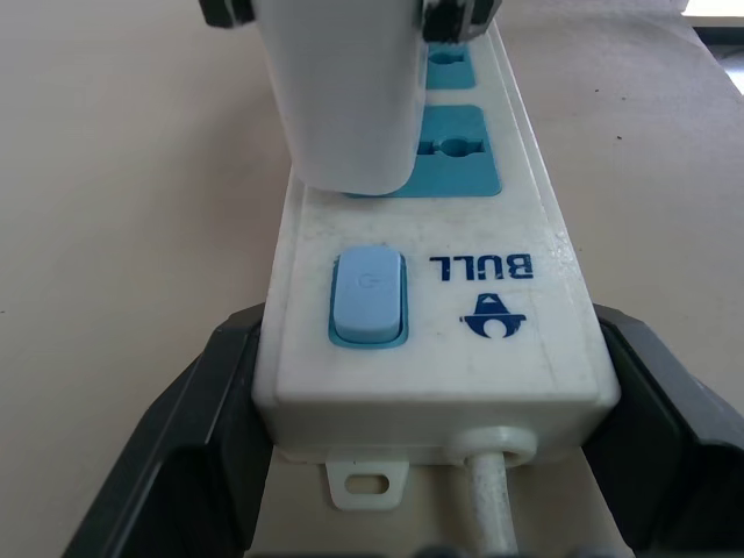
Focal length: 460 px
Operator: What distance is there between the long white plastic power strip located at [465, 337] and the charger located at [343, 94]? In centimeters, please.
Robot: 4.3
Operator: I'm about to grab the pale blue end switch located at [369, 297]. How wide is it? In centimeters, please.
Robot: 1.1
